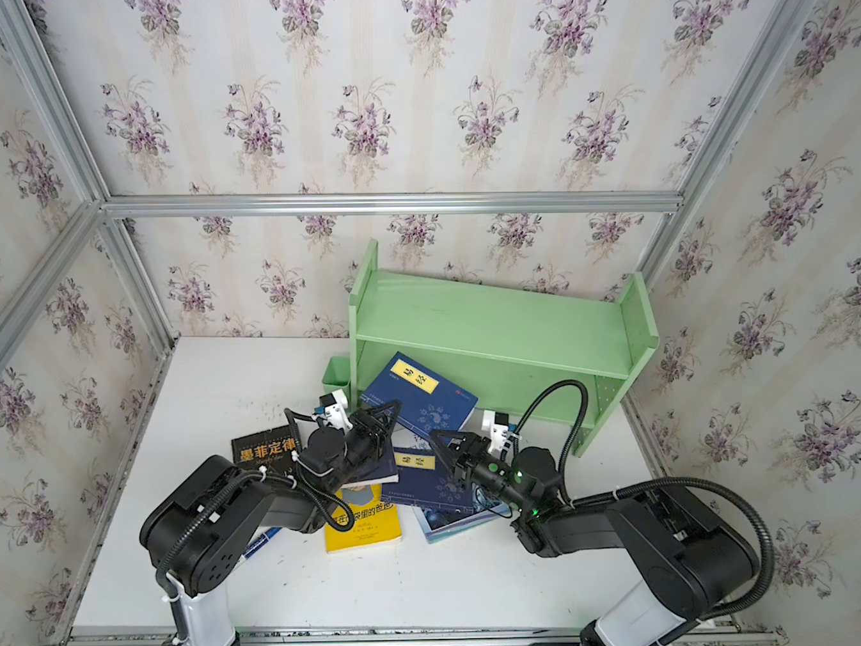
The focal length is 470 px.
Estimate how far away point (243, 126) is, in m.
0.921
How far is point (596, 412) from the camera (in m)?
0.924
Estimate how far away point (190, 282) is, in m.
1.173
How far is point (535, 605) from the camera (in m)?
0.846
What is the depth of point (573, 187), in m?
0.997
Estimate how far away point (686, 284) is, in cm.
101.7
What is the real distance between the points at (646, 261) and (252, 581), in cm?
110.2
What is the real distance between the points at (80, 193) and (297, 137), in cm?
43.7
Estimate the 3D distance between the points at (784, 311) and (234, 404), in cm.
108.1
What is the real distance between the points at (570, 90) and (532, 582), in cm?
90.8
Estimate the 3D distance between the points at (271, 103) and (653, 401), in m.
1.066
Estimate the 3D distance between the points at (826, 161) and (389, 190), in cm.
72.8
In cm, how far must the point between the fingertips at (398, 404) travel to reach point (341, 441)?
19.1
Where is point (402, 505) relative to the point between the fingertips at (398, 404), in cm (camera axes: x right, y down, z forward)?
1.1, 20.0, 4.6
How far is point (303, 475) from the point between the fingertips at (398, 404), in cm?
23.7
